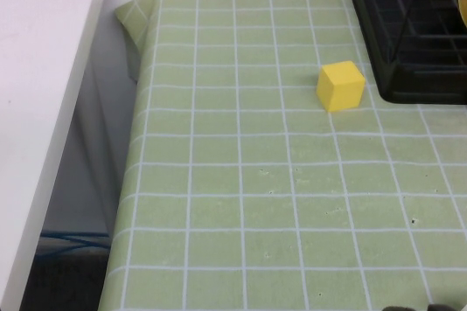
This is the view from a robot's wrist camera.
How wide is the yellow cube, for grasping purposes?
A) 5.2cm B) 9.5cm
A)
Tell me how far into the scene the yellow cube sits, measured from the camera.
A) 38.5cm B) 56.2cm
B)
